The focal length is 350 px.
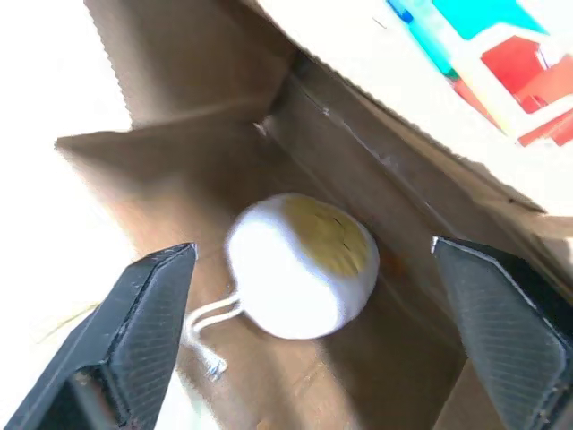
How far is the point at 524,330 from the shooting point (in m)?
0.064

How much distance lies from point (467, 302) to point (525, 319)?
2.0 centimetres

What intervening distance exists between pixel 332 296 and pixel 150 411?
0.070m

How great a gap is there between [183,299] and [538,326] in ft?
0.254

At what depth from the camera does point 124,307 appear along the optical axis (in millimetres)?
66

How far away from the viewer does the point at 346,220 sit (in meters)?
0.146

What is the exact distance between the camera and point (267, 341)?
132mm

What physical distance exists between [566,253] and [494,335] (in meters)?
0.022

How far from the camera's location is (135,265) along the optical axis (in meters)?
0.078

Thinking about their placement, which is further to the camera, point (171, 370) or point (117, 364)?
point (171, 370)

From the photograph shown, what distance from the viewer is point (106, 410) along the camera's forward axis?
2.30 inches

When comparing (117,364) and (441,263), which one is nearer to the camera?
(117,364)

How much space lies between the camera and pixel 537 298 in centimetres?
6.4

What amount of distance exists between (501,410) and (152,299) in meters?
0.076

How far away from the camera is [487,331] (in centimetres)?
7.5

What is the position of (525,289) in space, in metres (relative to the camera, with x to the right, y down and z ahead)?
(0.046, 0.014, 0.066)

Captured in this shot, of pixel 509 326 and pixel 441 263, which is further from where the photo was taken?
pixel 441 263

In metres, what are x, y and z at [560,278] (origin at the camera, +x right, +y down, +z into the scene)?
(0.060, 0.014, 0.075)

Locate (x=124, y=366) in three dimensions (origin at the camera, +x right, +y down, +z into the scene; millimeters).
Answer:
(-27, 26, 60)

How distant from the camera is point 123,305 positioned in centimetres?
6.7
